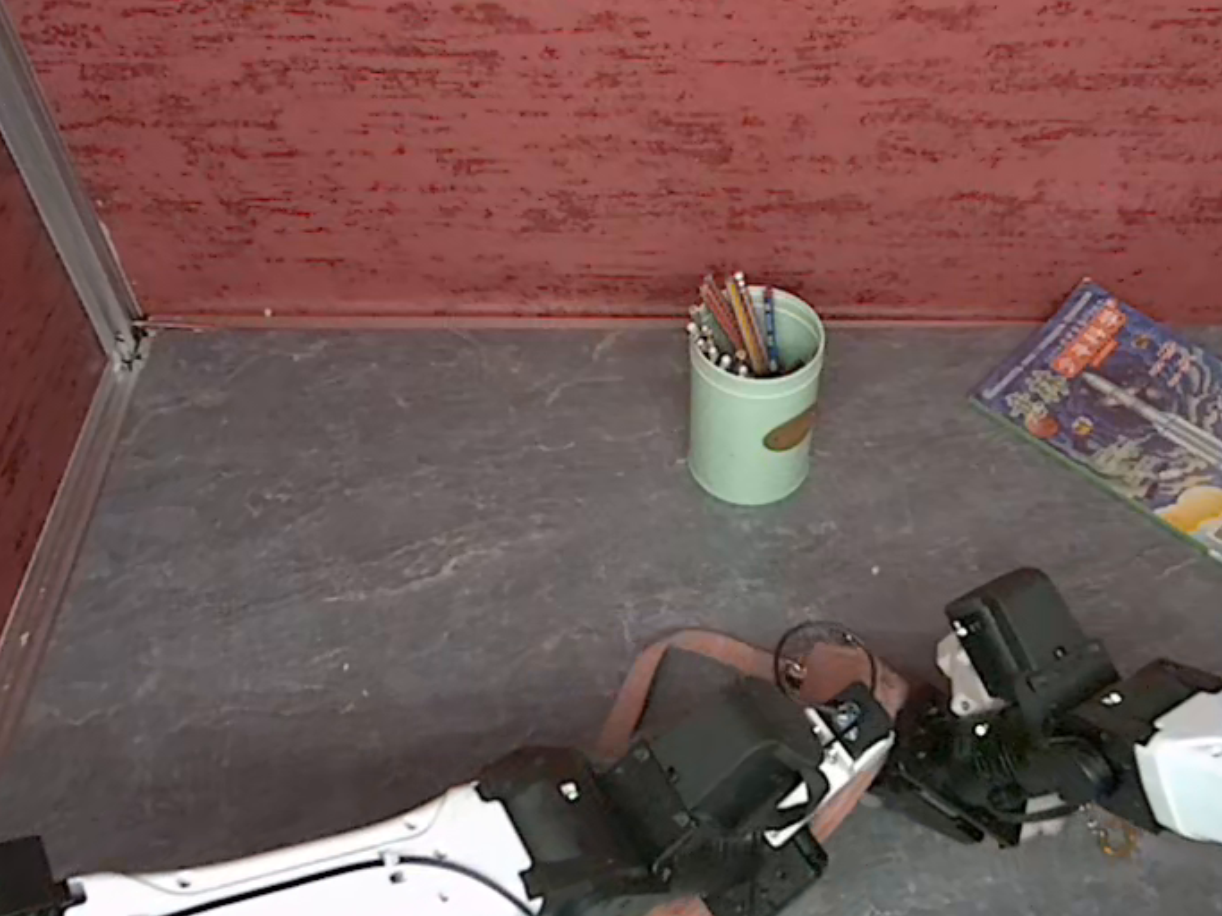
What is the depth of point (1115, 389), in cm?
118.6
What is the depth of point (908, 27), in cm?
101.9
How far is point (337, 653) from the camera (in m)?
1.009
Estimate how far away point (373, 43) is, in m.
1.034
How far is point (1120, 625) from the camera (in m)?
1.037
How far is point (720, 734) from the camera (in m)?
0.598
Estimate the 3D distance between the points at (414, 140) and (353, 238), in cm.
13.5
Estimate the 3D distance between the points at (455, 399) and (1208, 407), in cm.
68.0
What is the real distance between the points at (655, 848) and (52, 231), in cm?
85.9
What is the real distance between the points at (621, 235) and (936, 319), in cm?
32.0
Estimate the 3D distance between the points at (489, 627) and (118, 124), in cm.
53.1
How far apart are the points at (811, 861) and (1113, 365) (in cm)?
66.8
